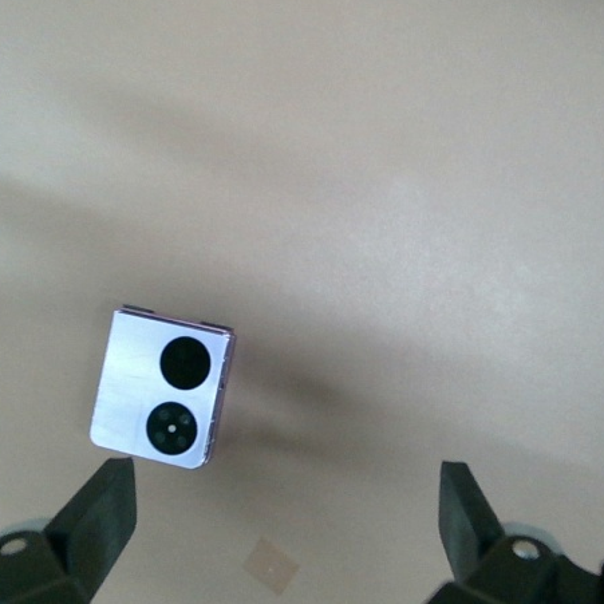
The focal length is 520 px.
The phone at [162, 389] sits 6.8 inches from the gripper's fingertips.
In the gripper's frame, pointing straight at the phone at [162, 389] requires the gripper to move down.
